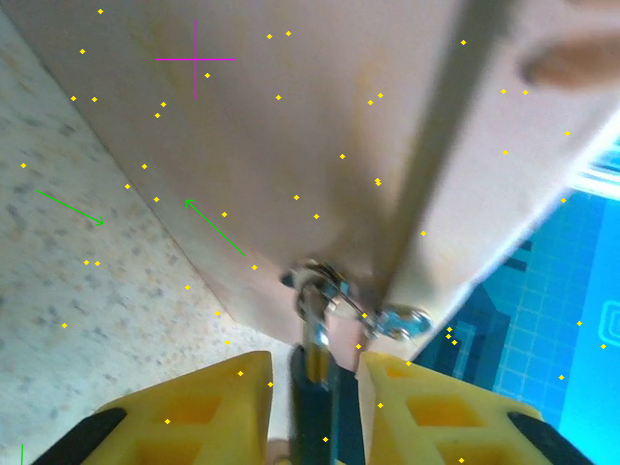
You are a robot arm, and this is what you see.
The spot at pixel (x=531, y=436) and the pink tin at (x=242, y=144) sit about 67 millimeters from each other.
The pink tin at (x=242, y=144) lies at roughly 70 millimeters from the camera.
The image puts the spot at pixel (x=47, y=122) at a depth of 73 millimeters.
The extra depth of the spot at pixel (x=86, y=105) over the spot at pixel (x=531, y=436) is 20 millimeters.
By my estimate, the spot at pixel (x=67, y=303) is 91 millimeters from the camera.
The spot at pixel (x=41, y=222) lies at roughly 78 millimeters from the camera.
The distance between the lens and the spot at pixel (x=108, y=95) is 71 millimeters.
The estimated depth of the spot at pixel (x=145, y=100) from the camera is 69 millimeters.
